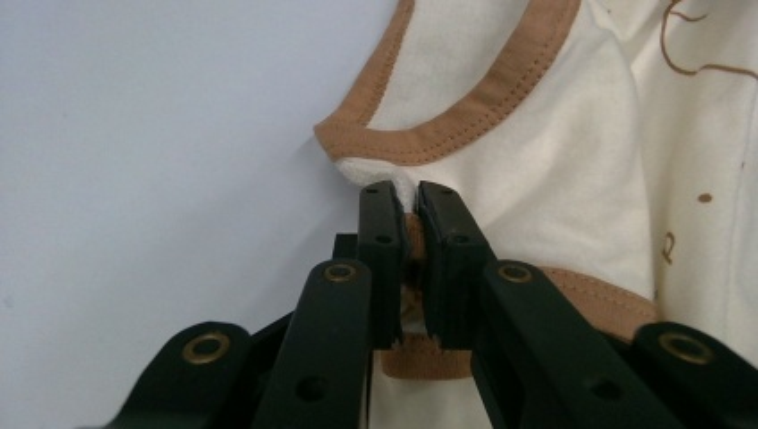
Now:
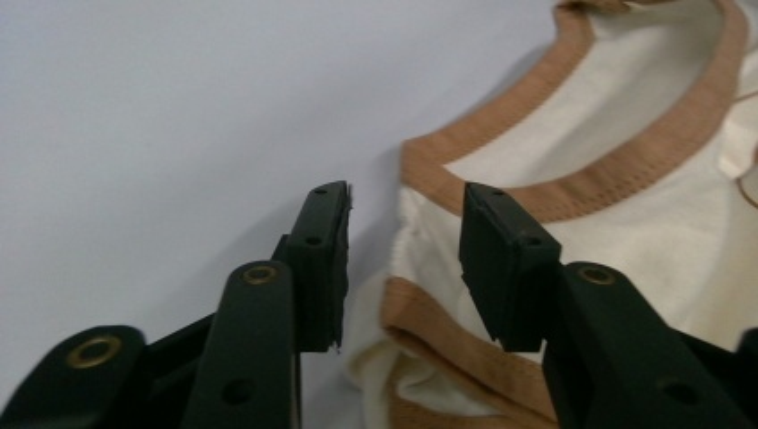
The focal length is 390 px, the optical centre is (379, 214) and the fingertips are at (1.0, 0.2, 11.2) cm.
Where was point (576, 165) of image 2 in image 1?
[480, 71]
